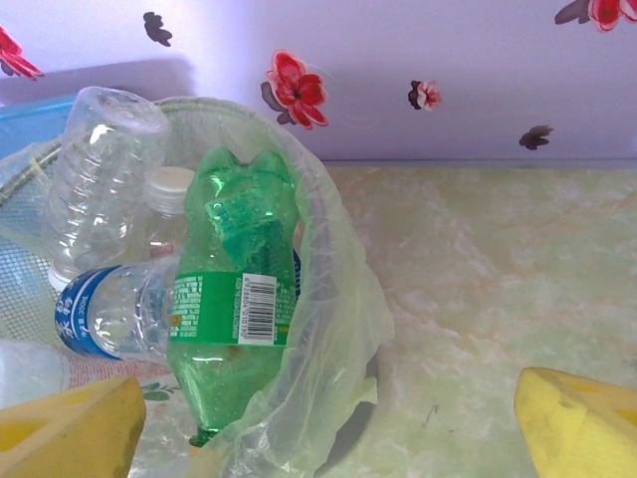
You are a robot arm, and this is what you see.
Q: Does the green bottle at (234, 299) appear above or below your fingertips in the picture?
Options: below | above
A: above
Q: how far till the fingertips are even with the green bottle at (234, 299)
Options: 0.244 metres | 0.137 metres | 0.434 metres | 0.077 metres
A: 0.077 metres
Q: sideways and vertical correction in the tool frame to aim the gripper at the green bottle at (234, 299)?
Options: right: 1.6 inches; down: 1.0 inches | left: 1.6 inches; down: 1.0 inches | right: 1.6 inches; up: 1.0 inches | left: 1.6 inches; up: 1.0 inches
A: left: 1.6 inches; down: 1.0 inches
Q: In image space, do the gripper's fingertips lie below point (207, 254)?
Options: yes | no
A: yes
